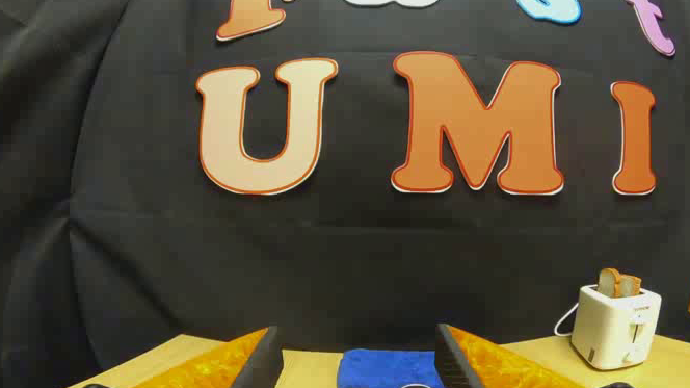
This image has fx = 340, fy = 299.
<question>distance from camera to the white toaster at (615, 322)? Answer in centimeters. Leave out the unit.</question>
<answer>38.3</answer>
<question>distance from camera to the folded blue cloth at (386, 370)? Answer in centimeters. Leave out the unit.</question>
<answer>49.6</answer>
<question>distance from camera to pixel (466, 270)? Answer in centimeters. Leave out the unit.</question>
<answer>61.2</answer>
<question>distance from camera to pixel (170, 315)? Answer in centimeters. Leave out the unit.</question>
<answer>66.0</answer>
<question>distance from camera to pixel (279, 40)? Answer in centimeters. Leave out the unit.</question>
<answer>69.8</answer>
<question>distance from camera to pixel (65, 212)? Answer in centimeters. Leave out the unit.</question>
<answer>58.9</answer>
